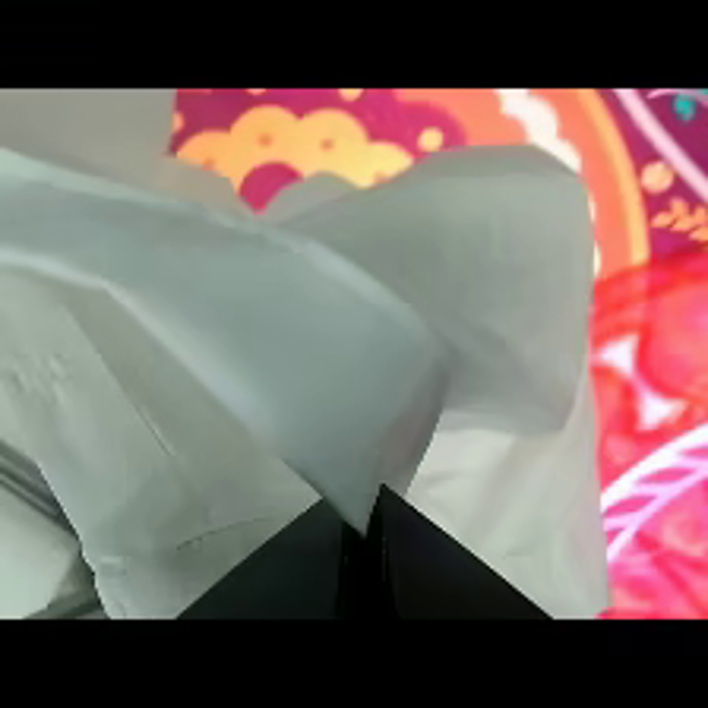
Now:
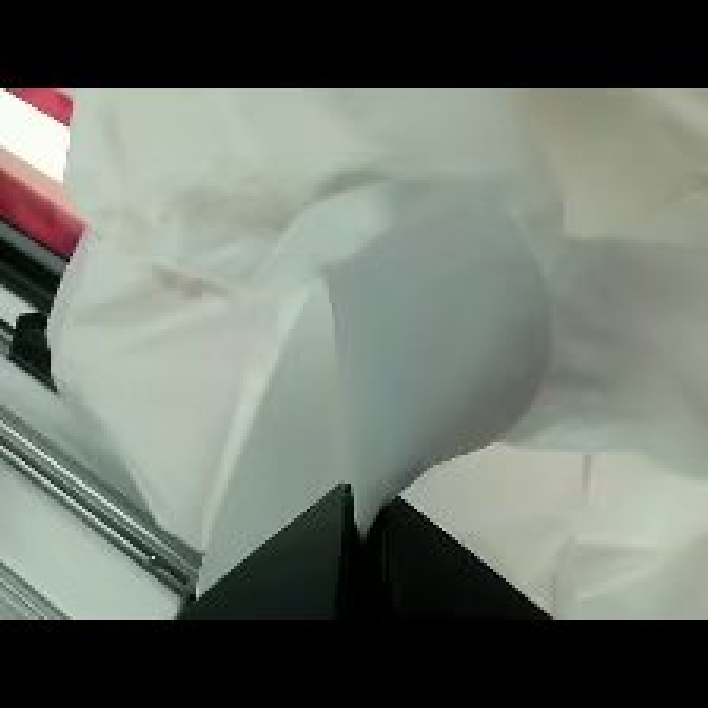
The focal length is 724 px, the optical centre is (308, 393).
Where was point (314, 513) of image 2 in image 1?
on the gripper
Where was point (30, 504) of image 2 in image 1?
out of view
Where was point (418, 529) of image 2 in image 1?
on the gripper
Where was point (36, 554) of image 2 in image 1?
out of view
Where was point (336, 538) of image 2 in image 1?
on the gripper
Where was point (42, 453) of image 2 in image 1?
out of view
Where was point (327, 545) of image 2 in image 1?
on the gripper
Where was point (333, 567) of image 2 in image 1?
on the gripper
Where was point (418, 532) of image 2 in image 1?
on the gripper
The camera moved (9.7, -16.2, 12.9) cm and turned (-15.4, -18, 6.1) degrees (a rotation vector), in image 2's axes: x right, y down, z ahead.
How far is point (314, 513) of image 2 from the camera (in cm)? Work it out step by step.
Same point in image 1: it moves with the camera, so can't triangulate
Depth ≈ 14.4 cm
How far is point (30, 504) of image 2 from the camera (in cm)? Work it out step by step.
Same point in image 1: out of view, so can't triangulate
Depth ≈ 55.4 cm
